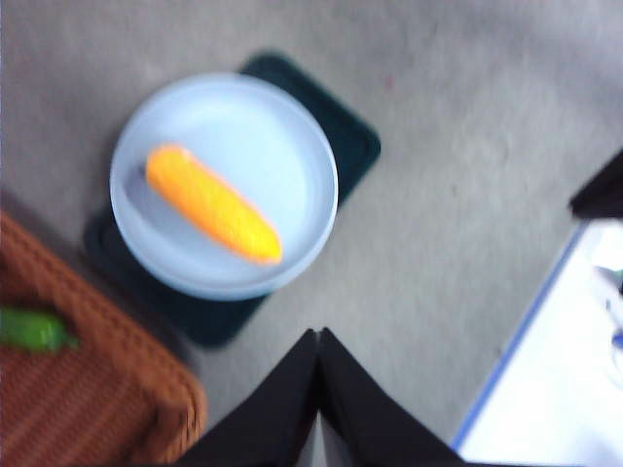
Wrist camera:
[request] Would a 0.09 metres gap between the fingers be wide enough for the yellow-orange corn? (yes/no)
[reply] yes
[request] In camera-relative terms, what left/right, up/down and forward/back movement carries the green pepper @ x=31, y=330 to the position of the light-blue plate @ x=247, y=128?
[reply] right by 0.147 metres, up by 0.181 metres, forward by 0.112 metres
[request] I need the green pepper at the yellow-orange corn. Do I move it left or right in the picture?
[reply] right
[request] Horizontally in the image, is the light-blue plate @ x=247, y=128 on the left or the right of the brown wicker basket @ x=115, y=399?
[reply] right
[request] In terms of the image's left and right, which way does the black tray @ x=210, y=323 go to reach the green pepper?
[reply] left
